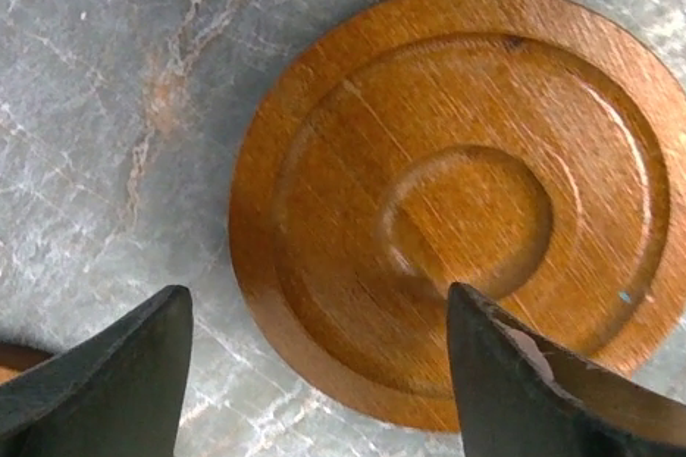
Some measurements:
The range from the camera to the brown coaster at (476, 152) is 14 cm.
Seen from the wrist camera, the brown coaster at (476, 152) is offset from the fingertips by 4 cm right.
